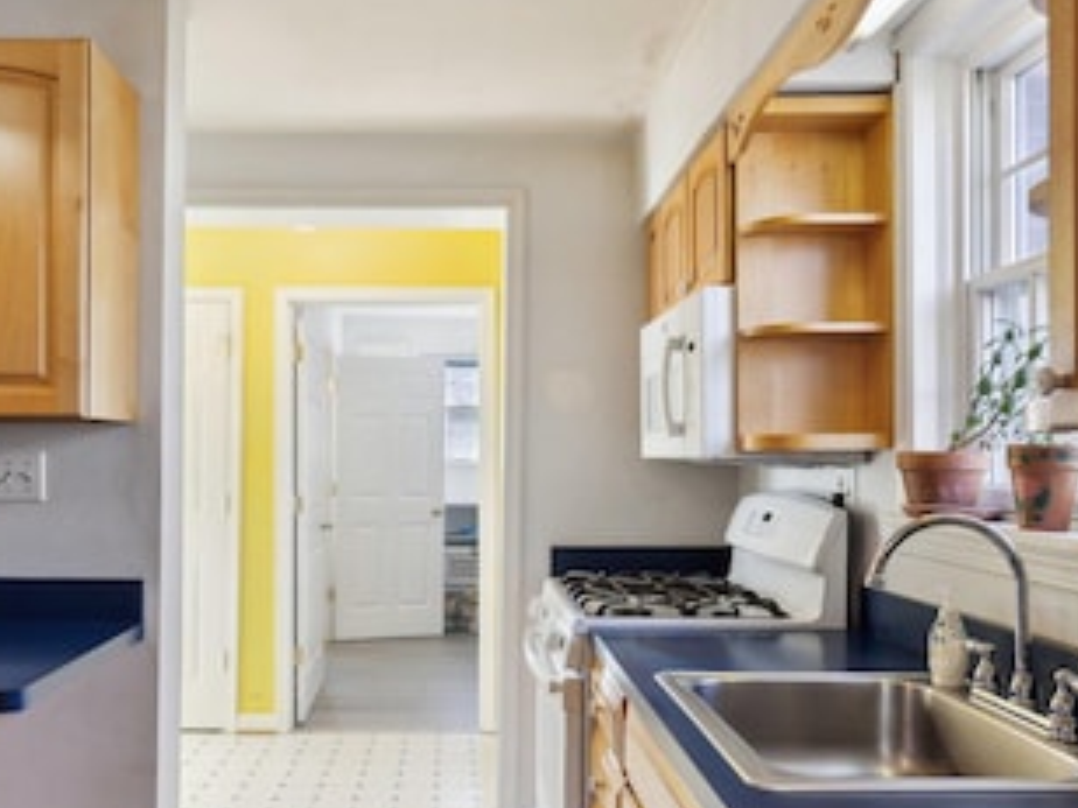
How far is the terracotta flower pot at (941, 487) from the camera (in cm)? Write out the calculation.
Opposite edges: (896, 466), (987, 466)
Real span ~ 16.2 cm
Apparent span = 987 - 896 = 91 px
Focal length ~ 1050 px
Distance from the camera = focal length * real span / apparent span = 1050 * 16.2 / 91 = 186.9 cm
